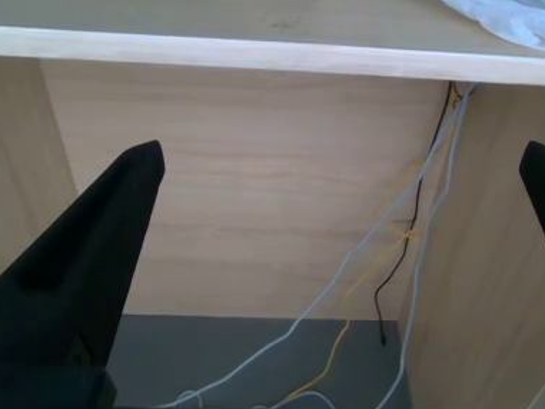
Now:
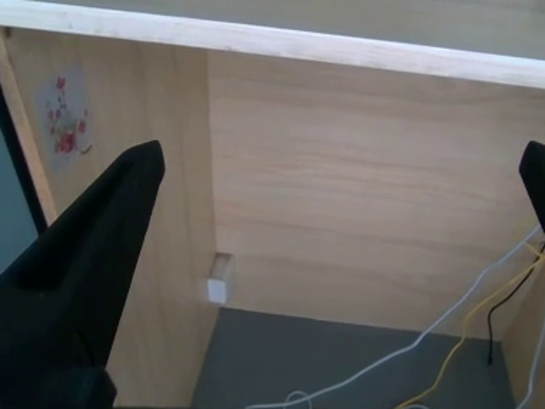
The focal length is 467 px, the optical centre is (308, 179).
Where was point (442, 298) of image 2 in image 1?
[331, 283]
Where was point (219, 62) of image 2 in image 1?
[52, 63]
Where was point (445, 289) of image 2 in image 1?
[332, 275]
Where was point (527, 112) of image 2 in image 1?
[367, 94]
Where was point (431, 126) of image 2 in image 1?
[277, 114]
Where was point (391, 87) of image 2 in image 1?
[228, 78]
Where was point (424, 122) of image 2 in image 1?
[269, 110]
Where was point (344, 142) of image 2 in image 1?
[196, 135]
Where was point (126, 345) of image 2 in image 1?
out of view
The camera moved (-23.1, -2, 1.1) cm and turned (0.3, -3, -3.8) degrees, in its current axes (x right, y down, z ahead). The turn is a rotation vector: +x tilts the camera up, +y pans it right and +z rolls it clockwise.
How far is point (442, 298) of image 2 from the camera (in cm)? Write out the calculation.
Match in image 1: (331, 283)
Lens distortion: small
Without the rotation = (331, 283) rotated by (-0.3, 3, 3.8) degrees = (349, 288)
Shift in x = 349 - 442 = -93 px
Pixels from centre = 349 - 308 = 41 px
Depth = (focal length * move right - pixels from centre * move ahead) / shift = (467 * (-23.1) - 41 * 1.1) / (-93) = (-10787.7 - 45.1) / (-93) = -10832.8 / (-93) = 116.5 cm
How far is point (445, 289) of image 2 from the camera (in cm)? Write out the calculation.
Match in image 1: (332, 275)
Lens distortion: small
Without the rotation = (332, 275) rotated by (-0.3, 3, 3.8) degrees = (350, 280)
Shift in x = 350 - 445 = -95 px
Pixels from centre = 350 - 308 = 42 px
Depth = (focal length * move right - pixels from centre * move ahead) / shift = (467 * (-23.1) - 42 * 1.1) / (-95) = (-10787.7 - 46.2) / (-95) = -10833.9 / (-95) = 114.0 cm
